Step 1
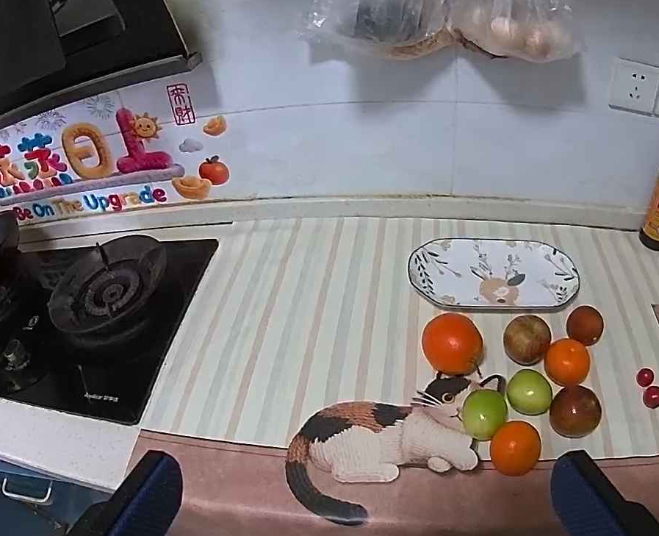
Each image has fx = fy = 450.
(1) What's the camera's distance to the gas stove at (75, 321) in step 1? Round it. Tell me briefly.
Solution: 28 inches or so.
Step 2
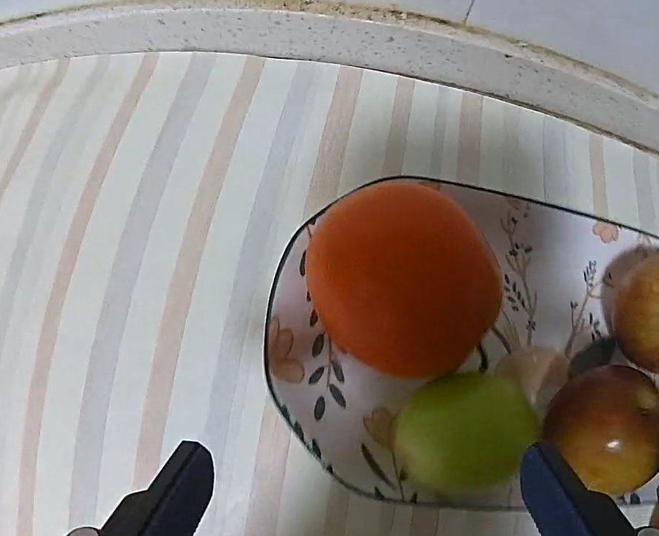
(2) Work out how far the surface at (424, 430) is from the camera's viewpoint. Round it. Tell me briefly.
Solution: Depth: 6 inches.
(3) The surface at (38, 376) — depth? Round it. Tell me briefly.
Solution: Approximately 8 inches.
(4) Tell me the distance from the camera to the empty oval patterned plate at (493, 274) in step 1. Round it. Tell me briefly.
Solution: Roughly 27 inches.
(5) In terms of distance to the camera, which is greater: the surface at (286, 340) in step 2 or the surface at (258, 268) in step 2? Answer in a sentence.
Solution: The surface at (258, 268) in step 2, it's more distant.
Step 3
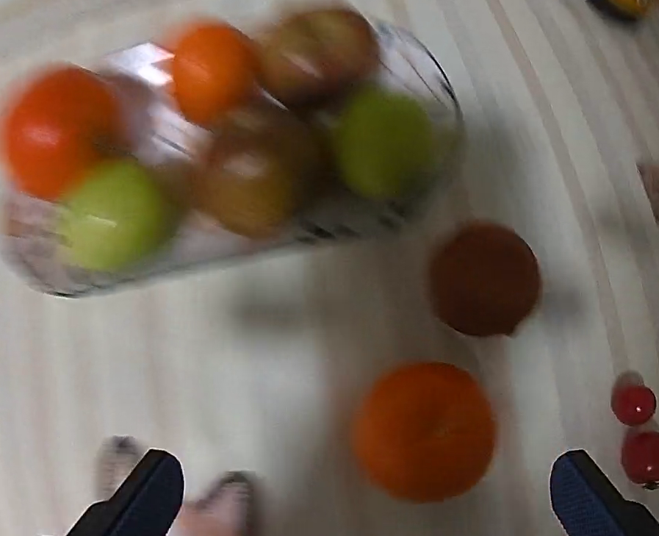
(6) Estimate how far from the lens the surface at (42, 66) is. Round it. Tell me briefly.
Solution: 11 inches, roughly.
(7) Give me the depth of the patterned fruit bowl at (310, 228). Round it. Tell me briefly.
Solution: Roughly 9 inches.
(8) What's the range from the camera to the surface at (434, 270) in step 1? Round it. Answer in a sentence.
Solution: I'd say 28 inches.
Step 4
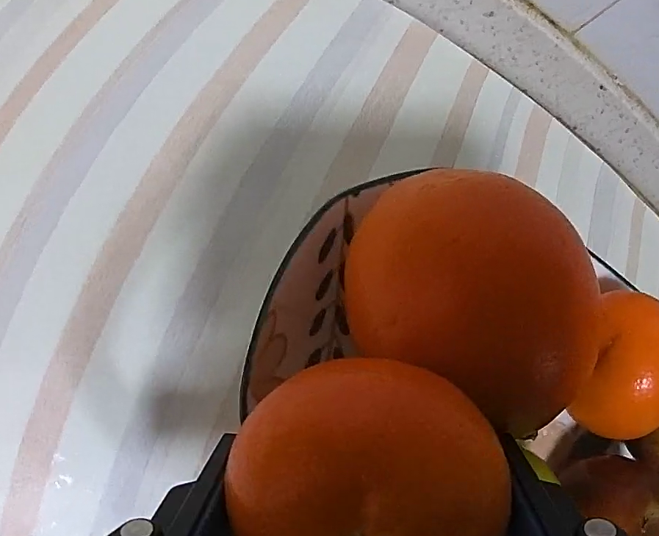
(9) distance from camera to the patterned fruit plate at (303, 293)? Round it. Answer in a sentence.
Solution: It's about 6 inches away.
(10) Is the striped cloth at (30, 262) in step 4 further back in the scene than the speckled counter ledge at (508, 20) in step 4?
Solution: No
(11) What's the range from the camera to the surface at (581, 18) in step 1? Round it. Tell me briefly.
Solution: Estimated at 21 inches.
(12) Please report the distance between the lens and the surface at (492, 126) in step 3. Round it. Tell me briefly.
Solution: 10 inches.
